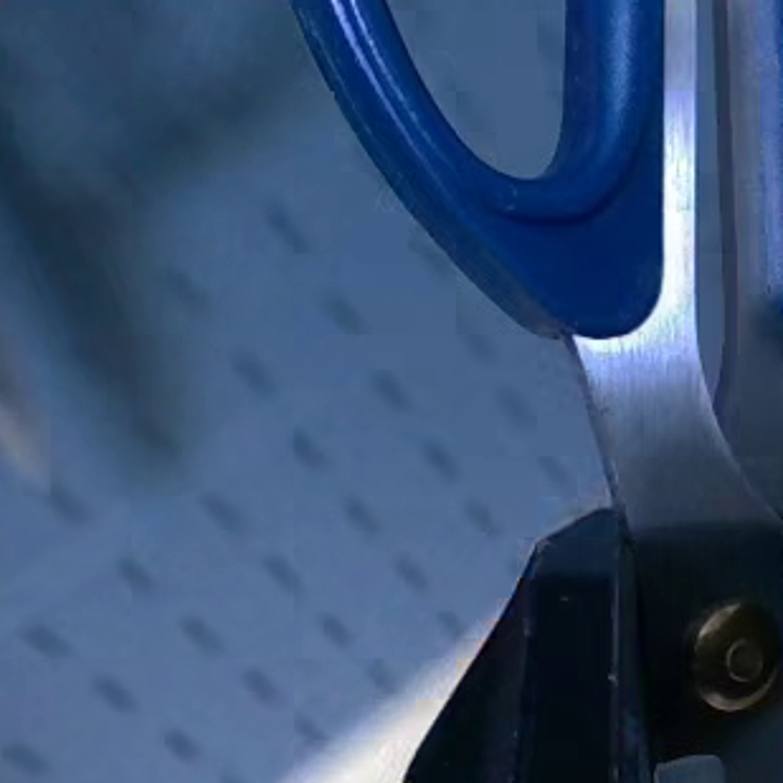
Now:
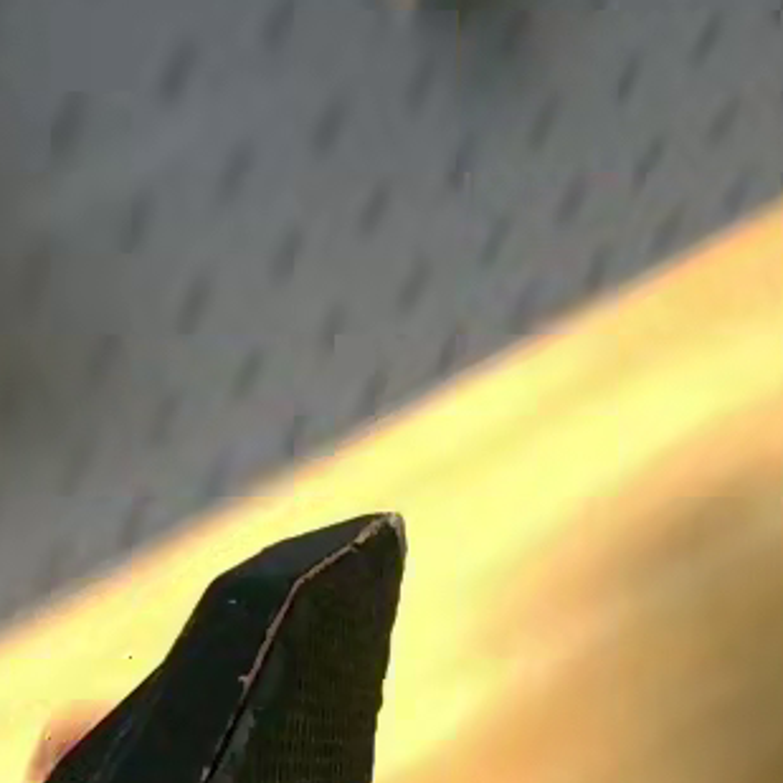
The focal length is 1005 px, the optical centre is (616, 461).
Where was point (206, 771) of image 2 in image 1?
on the gripper
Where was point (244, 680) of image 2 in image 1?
on the gripper
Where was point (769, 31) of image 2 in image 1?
hidden
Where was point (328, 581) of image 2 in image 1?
on the gripper
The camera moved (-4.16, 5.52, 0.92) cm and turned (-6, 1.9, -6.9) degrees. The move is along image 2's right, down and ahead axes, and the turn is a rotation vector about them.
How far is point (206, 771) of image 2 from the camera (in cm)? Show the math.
In image 1: it moves with the camera, so can't triangulate
Depth by eye ≈ 6.1 cm
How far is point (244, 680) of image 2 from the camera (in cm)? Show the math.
In image 1: it moves with the camera, so can't triangulate
Depth by eye ≈ 6.7 cm
